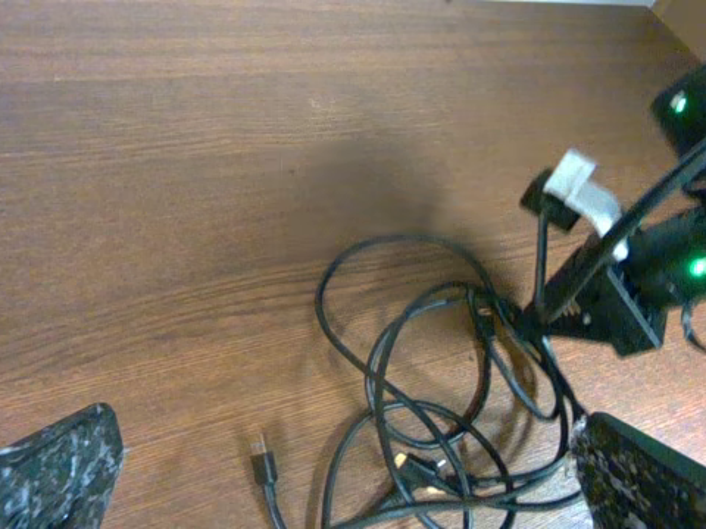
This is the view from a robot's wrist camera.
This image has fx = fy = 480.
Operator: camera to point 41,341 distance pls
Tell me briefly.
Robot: Depth: 322 millimeters.
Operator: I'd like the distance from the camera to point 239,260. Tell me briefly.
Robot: Maybe 390 millimeters.
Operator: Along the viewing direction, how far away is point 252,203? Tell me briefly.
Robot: 422 millimeters or so.
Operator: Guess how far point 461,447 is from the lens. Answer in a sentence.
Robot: The depth is 352 millimeters.
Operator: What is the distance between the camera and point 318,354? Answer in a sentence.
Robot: The depth is 364 millimeters.
